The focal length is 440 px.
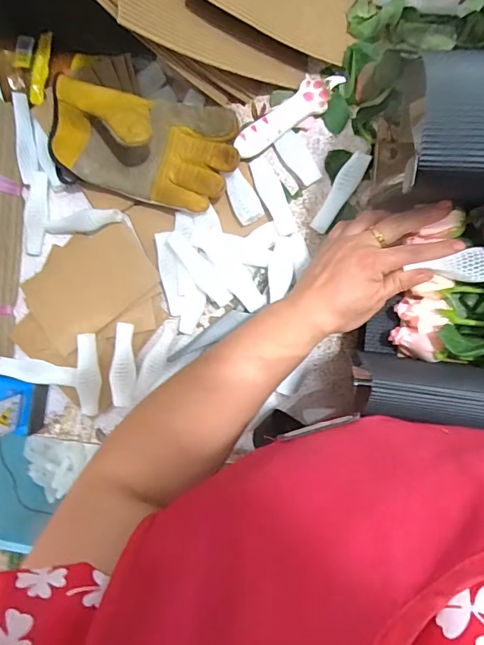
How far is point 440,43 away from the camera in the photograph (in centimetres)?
42.1

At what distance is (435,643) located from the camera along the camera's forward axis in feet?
0.437

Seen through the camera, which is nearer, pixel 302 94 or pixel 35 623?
pixel 35 623

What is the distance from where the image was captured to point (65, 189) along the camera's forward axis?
19.97 inches

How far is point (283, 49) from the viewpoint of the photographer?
1.405 ft

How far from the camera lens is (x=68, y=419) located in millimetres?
533

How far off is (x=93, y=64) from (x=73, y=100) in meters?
0.064

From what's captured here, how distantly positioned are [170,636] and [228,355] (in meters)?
0.213

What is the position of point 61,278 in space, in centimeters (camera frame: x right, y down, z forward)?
(-20.7, -5.1, 50.7)

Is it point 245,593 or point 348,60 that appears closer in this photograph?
point 245,593

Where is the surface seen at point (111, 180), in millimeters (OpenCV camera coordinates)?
(-138, -150, 466)

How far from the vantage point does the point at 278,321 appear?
361 mm

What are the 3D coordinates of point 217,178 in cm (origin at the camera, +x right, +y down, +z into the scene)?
(-2.4, -14.4, 44.3)

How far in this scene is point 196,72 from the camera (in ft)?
1.374

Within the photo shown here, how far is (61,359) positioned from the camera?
1.678ft

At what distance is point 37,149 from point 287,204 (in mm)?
287

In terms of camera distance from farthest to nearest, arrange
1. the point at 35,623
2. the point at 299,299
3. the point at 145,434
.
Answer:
1. the point at 299,299
2. the point at 145,434
3. the point at 35,623

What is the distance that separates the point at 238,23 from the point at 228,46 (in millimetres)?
21

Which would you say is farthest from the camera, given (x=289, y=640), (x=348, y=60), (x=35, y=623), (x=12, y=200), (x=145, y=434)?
(x=12, y=200)

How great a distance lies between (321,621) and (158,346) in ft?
1.206

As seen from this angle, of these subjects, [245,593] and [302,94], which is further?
[302,94]

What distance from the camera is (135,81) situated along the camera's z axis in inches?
18.66

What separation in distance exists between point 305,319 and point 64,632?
25.9 cm
